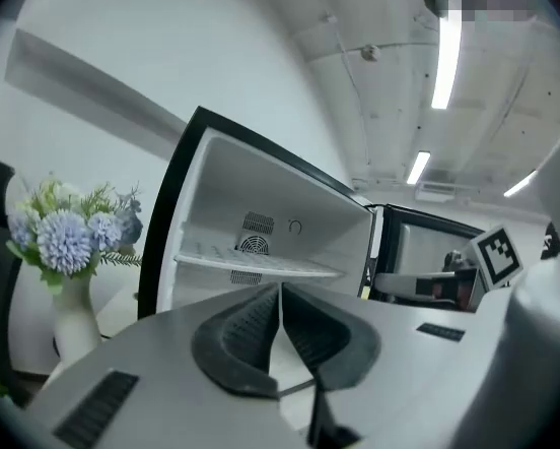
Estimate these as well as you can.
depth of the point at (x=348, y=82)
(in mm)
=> Approximately 1319 millimeters.
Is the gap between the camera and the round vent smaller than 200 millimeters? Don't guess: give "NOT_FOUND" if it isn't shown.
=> No
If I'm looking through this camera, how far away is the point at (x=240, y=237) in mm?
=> It's roughly 379 millimeters from the lens.
